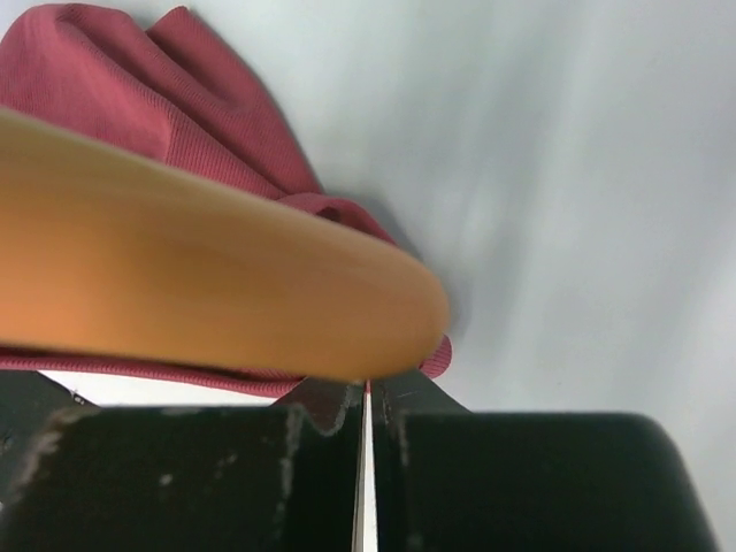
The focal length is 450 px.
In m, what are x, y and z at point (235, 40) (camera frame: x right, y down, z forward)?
(-0.070, -0.120, 0.225)

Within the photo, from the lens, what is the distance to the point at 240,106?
0.701 ft

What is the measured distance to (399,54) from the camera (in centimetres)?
19.7

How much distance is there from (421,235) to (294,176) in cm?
6.6

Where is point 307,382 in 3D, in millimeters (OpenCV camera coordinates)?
(-14, 22, 97)

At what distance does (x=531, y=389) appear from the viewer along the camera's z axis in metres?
0.194

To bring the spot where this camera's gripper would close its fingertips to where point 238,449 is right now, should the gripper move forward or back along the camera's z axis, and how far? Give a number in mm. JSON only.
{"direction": "back", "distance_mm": 116}

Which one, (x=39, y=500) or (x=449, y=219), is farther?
(x=449, y=219)

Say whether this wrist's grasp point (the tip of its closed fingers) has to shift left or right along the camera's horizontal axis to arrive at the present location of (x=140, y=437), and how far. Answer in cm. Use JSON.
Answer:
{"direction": "left", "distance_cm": 1.6}

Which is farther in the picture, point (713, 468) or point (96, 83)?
point (96, 83)

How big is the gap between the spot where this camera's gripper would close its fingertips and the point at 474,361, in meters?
0.073

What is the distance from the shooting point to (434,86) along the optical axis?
19.3cm

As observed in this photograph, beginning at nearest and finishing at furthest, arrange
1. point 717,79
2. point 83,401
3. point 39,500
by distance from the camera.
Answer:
point 39,500, point 717,79, point 83,401

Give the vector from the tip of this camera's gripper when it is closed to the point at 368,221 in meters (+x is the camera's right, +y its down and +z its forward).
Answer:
(-0.001, -0.042, 0.047)

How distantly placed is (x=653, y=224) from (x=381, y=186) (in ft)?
0.367

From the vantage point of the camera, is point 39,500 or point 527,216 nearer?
point 39,500

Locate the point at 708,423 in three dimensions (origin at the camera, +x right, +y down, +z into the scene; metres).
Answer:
(0.129, 0.056, 0.171)

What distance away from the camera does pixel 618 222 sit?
174 mm

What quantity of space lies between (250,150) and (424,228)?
89 millimetres

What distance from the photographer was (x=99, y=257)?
6.5 centimetres

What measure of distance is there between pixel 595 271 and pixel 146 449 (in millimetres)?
181

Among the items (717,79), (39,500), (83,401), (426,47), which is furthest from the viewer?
(83,401)

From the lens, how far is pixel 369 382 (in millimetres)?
98

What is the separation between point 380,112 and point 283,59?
58mm

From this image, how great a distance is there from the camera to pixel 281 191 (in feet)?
0.686

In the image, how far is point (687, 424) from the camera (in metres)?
0.174

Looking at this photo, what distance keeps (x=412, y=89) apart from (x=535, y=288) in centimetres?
10.1
